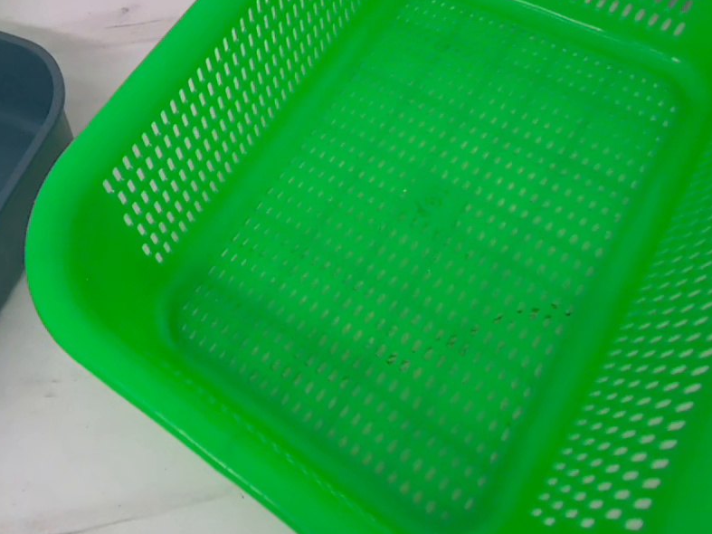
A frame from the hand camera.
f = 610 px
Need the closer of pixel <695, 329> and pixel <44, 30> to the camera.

Pixel <695, 329>.

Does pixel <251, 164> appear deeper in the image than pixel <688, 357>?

Yes.

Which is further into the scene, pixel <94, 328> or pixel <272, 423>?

Pixel <272, 423>.

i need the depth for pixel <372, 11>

Around 42.1 cm.

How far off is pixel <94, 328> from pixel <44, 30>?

Around 30.0 cm.

